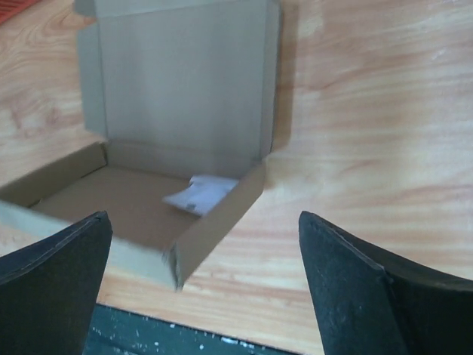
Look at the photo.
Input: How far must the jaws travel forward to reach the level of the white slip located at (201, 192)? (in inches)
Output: 3.5 in
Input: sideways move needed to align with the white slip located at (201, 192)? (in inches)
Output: right: 0.1 in
